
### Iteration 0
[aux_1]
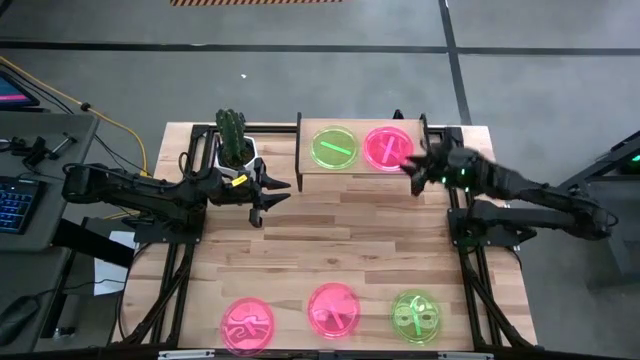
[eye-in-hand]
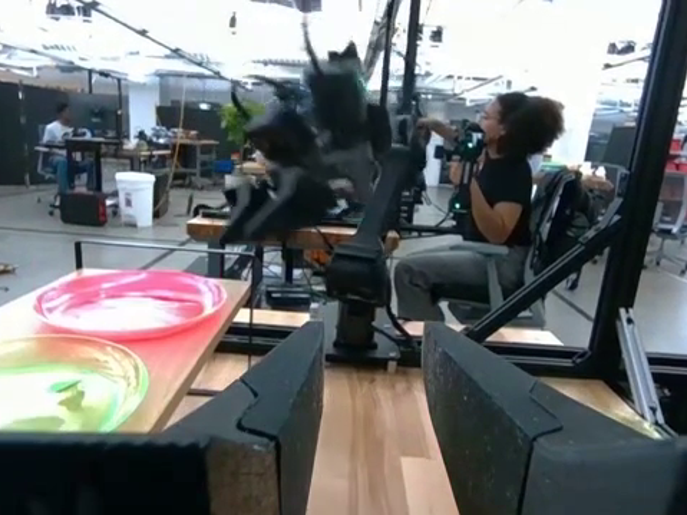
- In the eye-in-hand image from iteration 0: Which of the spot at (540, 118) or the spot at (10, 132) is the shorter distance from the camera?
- The spot at (540, 118)

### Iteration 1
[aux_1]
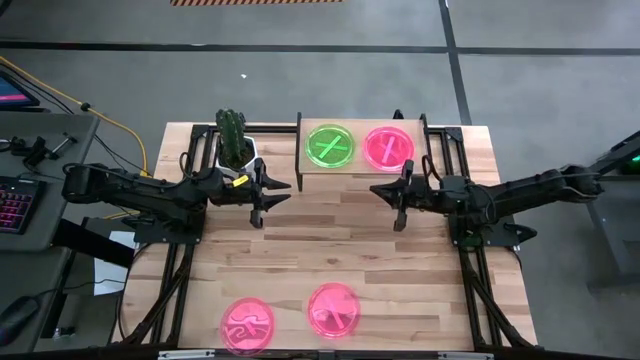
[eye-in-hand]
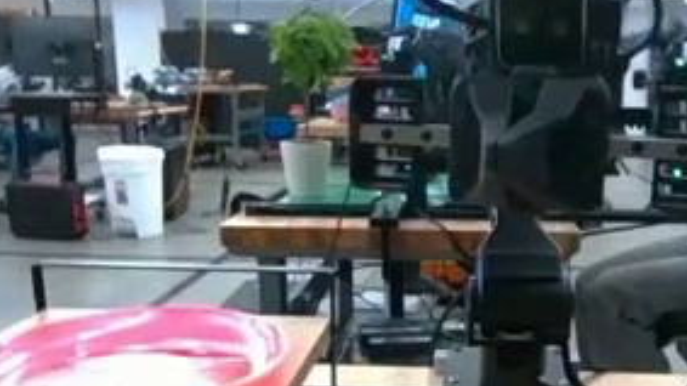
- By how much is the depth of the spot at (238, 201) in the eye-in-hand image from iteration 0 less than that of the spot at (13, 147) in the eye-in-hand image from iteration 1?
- 5.237 m
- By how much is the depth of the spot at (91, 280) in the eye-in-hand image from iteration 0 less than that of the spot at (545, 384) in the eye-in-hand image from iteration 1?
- 0.200 m
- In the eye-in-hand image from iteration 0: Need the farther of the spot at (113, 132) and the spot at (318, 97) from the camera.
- The spot at (113, 132)
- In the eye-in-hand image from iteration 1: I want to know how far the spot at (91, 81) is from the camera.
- 5.610 m
